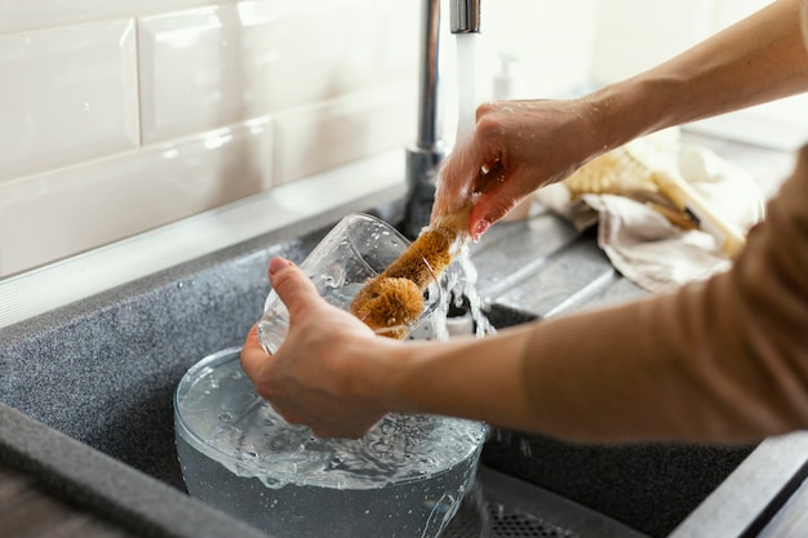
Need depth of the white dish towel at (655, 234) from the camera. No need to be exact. Roughly 1.8 m
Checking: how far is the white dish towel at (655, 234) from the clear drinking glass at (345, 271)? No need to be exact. Roughly 0.6 m
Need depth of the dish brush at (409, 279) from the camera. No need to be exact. Roughly 1.3 m
